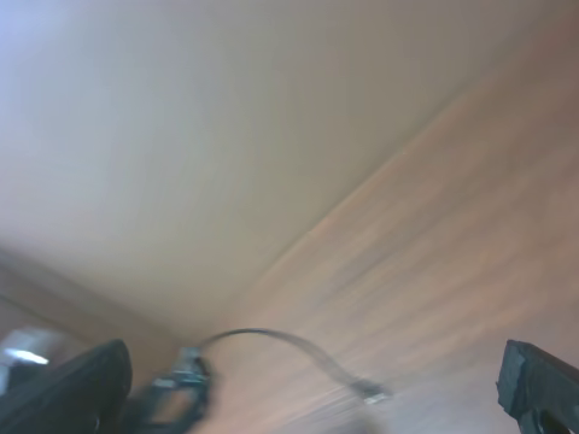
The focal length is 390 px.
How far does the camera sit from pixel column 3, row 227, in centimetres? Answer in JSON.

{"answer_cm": 96.2}

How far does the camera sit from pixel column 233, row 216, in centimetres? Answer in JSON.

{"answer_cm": 78.7}

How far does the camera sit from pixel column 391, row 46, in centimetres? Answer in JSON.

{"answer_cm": 53.0}

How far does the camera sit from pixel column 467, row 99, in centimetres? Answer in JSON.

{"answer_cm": 53.3}

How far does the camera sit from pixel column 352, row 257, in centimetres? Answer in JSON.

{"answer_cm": 52.5}

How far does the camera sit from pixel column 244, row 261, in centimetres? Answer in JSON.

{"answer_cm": 85.9}

